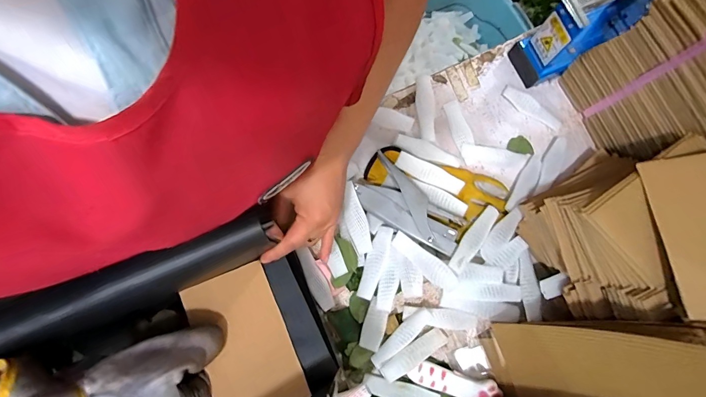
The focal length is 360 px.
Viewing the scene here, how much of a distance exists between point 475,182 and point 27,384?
45.2cm

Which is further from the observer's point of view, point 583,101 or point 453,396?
point 583,101

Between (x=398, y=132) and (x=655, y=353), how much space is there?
335mm

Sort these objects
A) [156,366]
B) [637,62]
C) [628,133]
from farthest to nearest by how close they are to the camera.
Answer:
[628,133]
[637,62]
[156,366]

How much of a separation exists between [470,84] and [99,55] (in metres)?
0.467

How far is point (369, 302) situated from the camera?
0.428 metres

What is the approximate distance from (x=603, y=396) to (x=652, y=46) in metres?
0.343

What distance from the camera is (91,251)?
0.591 ft

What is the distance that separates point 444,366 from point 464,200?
0.200 m

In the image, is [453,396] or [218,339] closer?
[218,339]

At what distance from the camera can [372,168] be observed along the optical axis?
470 millimetres

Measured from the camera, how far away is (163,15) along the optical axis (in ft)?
0.440

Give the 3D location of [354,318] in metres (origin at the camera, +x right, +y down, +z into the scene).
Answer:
(0.001, 0.146, 0.435)

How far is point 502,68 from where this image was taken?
0.509m

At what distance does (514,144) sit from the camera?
48.8 cm

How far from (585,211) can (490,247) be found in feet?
0.372

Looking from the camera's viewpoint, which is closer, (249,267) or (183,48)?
(183,48)

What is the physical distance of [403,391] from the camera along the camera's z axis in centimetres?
41.5

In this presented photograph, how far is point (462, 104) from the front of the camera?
49.3 centimetres

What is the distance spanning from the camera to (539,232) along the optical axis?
16.19 inches

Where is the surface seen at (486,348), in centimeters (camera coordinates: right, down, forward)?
(15.7, 17.6, 42.0)

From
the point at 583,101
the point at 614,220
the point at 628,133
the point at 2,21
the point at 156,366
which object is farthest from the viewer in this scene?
the point at 583,101

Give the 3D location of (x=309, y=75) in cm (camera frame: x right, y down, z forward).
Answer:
(-2.3, -6.4, 18.5)
